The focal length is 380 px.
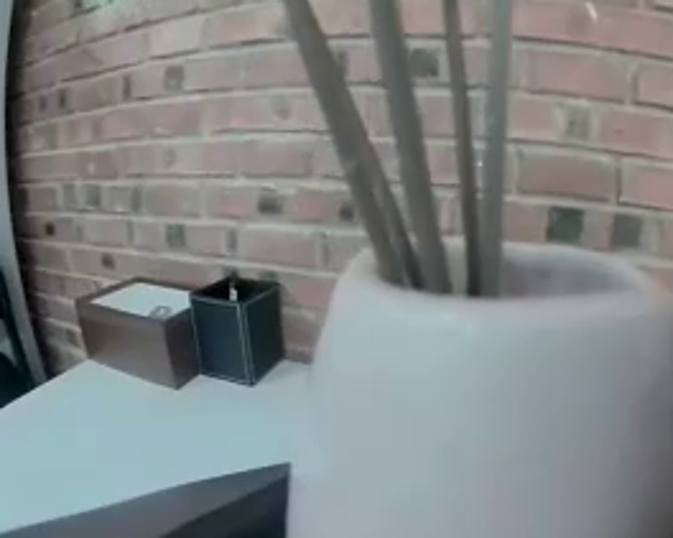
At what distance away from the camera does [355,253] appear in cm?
49.5

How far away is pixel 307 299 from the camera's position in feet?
1.774

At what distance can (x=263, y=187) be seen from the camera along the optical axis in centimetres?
52.4

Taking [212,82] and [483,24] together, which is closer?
[483,24]

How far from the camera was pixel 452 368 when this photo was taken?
5.2 cm

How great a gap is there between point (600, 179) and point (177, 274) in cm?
61.6

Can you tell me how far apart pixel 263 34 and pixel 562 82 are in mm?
375

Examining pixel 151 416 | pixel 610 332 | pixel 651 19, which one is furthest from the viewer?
pixel 151 416

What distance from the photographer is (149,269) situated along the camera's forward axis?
64.5 cm

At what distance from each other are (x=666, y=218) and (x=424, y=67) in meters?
0.336

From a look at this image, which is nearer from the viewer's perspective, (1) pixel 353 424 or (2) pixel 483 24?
(1) pixel 353 424

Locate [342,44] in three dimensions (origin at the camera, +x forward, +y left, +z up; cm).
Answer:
(43.6, 0.2, 27.1)

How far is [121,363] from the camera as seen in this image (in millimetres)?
537

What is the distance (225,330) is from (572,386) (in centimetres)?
48.1

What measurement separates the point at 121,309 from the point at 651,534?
0.642m

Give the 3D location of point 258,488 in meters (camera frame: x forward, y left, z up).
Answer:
(0.089, 0.021, -0.053)

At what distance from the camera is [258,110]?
1.638 ft

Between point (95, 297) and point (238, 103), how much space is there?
364 millimetres

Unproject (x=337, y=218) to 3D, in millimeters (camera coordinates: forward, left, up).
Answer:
(493, -1, 65)

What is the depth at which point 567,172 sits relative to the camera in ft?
1.222

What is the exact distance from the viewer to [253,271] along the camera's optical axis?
0.563 m

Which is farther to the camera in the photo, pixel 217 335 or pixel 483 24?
pixel 217 335

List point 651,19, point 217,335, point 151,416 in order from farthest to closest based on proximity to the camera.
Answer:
point 217,335 > point 151,416 > point 651,19
